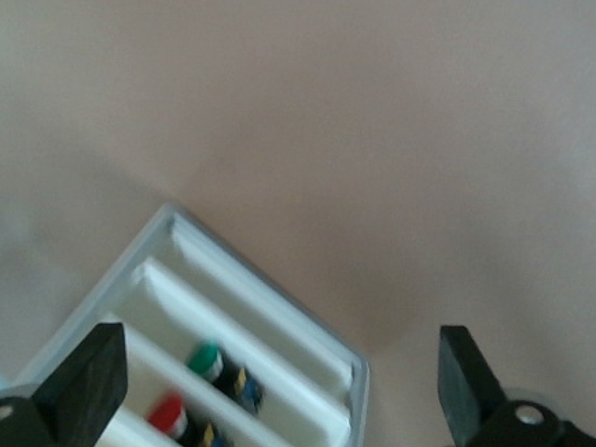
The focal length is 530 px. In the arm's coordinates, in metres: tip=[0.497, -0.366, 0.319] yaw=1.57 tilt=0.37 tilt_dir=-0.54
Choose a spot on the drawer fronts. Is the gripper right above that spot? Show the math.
Drawer fronts: pixel (284, 328)
Going straight down, the gripper lands at: (374, 80)
Gap right in the picture ~ -0.089 m
Gap up in the picture ~ -0.269 m
Picture right, in the arm's axes = (cos(yaw), sin(yaw)) = (cos(1.57), sin(1.57)) = (0.001, 1.000)
Picture up, in the arm's axes = (-sin(yaw), cos(yaw)) = (-1.000, 0.001)
Move = gap right * picture right + gap up * picture up = -0.089 * (0.001, 1.000) + (-0.269) * (-1.000, 0.001) = (0.269, -0.089) m
New position = tip + move = (0.497, -0.366) + (0.269, -0.089) = (0.766, -0.455) m
Distance to move = sqrt(0.269**2 + (-0.089)**2) = 0.283 m
Lined up (within 0.02 m)? 0.283 >= 0.02, so no
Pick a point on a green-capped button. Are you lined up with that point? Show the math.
Green-capped button: pixel (208, 364)
Going straight down, the gripper lands at: (374, 80)
Gap right in the picture ~ -0.141 m
Gap up in the picture ~ -0.248 m
Picture right, in the arm's axes = (cos(yaw), sin(yaw)) = (cos(1.57), sin(1.57)) = (0.001, 1.000)
Picture up, in the arm's axes = (-sin(yaw), cos(yaw)) = (-1.000, 0.001)
Move = gap right * picture right + gap up * picture up = -0.141 * (0.001, 1.000) + (-0.248) * (-1.000, 0.001) = (0.248, -0.141) m
New position = tip + move = (0.497, -0.366) + (0.248, -0.141) = (0.745, -0.507) m
Distance to move = sqrt(0.248**2 + (-0.141)**2) = 0.285 m
Lined up (within 0.02 m)? 0.285 >= 0.02, so no
